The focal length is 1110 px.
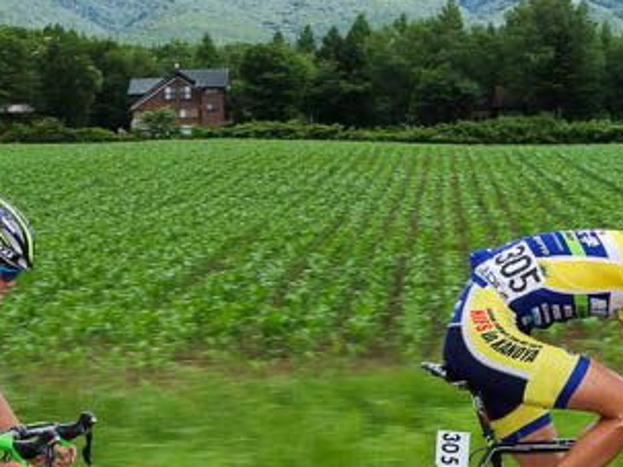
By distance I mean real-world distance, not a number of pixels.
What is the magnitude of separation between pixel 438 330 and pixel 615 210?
20.4 m

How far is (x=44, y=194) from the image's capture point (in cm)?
4258

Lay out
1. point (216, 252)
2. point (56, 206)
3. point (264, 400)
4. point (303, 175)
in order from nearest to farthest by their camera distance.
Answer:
point (264, 400)
point (216, 252)
point (56, 206)
point (303, 175)

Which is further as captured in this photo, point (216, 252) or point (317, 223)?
point (317, 223)

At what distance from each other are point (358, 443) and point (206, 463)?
1003 mm

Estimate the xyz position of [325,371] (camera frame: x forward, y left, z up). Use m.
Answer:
(11.06, -0.14, -1.37)

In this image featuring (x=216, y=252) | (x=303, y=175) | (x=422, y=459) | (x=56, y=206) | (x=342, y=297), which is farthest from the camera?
(x=303, y=175)

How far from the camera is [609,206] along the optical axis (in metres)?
33.7

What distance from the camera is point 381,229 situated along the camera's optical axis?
26.3 meters

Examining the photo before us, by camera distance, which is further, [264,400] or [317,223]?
[317,223]

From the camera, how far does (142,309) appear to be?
1538 cm

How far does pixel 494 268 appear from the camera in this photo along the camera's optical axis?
173 inches

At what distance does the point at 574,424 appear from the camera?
7.40 metres

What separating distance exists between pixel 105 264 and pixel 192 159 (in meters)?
41.3

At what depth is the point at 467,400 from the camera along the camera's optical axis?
8.04m

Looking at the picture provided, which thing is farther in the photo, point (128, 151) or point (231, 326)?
point (128, 151)

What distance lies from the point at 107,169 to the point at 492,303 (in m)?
51.9

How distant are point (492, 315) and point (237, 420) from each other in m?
3.62

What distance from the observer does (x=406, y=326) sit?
43.9ft

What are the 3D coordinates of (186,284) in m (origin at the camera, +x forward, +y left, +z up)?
(18.17, 2.06, -0.84)

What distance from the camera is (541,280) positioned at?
431 cm

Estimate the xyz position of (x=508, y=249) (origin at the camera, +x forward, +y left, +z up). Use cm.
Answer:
(440, -77, -7)

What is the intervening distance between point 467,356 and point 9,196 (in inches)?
1610
